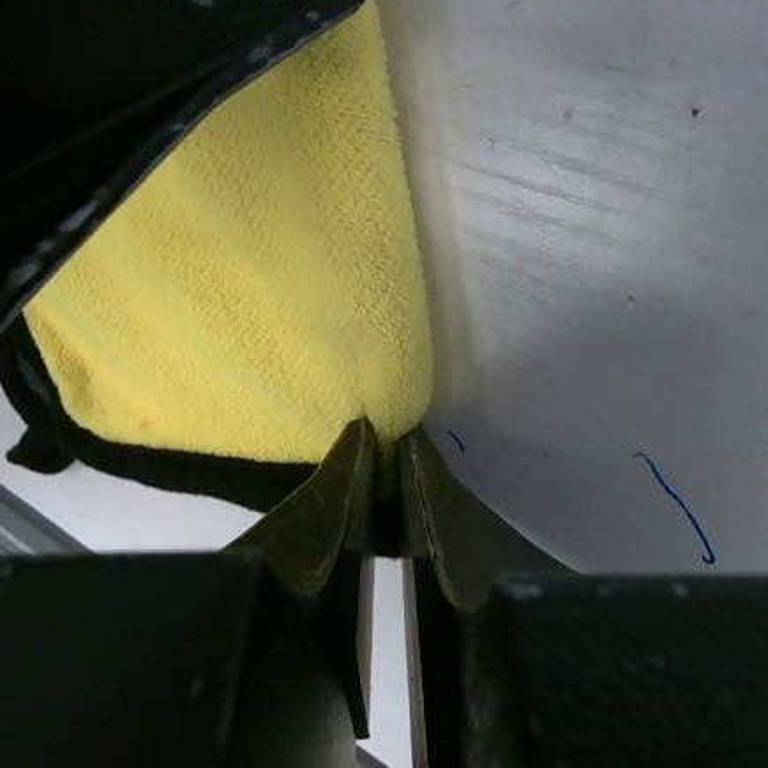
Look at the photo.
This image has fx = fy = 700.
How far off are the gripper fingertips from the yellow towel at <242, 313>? 4.3 cm
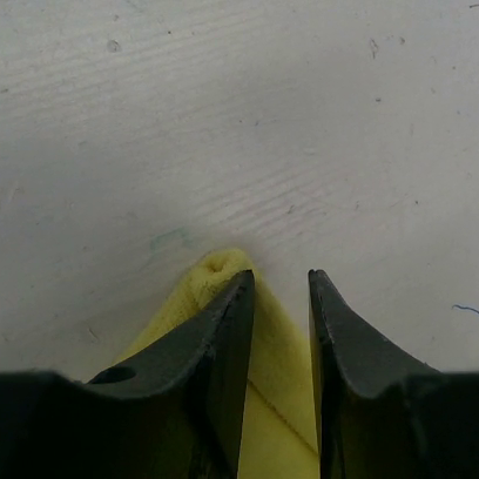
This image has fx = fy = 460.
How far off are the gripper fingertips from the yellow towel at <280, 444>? 7.3 cm
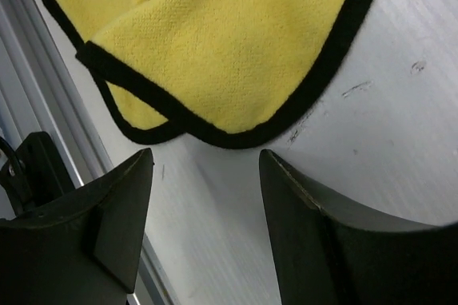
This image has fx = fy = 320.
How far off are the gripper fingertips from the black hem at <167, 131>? 3.7 cm
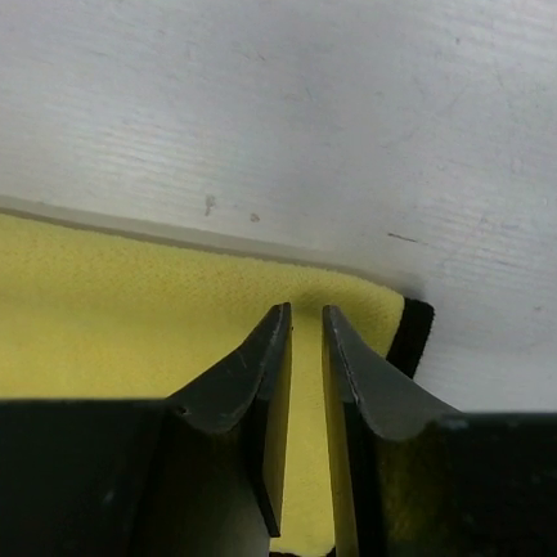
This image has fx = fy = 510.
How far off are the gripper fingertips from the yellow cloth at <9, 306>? 11.0 cm
